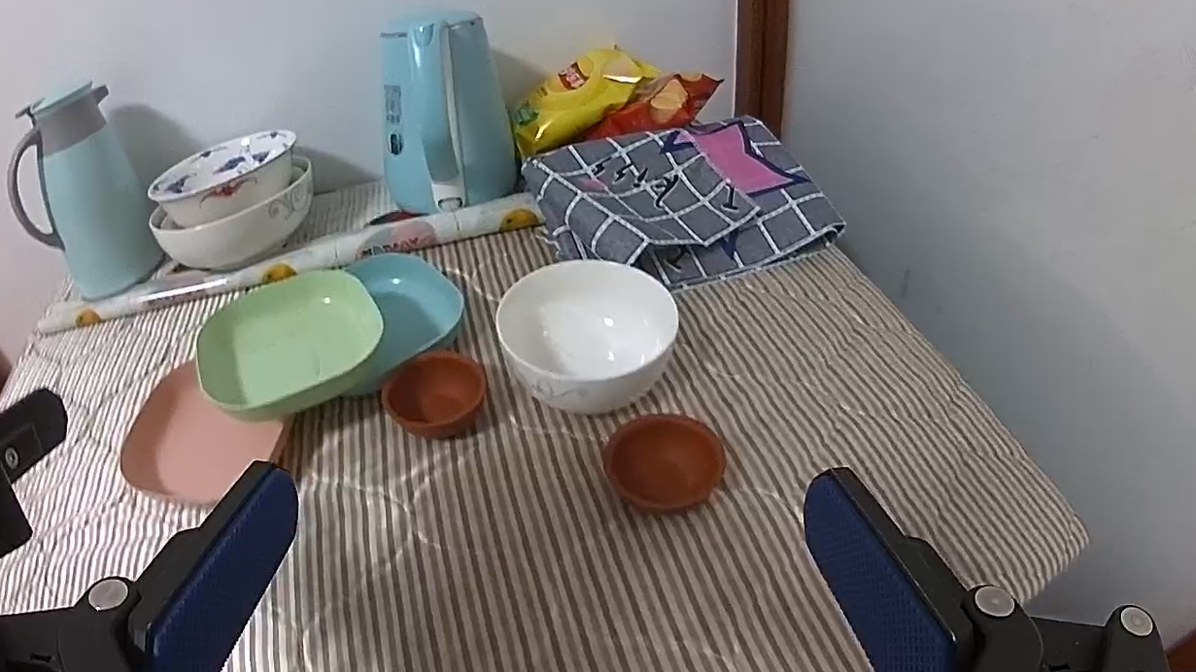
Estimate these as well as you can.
Q: Suppose a pointer is wrongly resting on the blue kettle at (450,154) instead of the light blue thermos jug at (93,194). To fix it, should it slide right or left in the picture?
A: left
Q: Using column numbers that increase to the right, is the column of the light blue thermos jug the smaller number compared with the blue kettle?
A: yes
